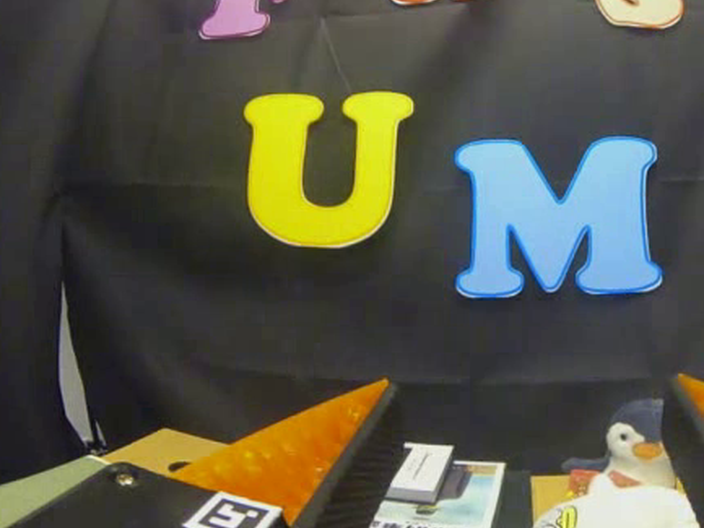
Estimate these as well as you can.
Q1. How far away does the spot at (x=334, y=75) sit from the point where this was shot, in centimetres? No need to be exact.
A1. 100 centimetres

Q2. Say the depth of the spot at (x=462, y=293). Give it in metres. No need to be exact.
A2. 0.91 metres

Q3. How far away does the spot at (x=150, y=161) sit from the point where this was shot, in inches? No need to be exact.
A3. 44 inches

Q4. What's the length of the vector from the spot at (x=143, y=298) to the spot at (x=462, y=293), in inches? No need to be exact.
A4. 27 inches

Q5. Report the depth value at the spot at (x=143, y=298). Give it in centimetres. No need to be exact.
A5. 111 centimetres

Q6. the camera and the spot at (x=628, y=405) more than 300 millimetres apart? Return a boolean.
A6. True

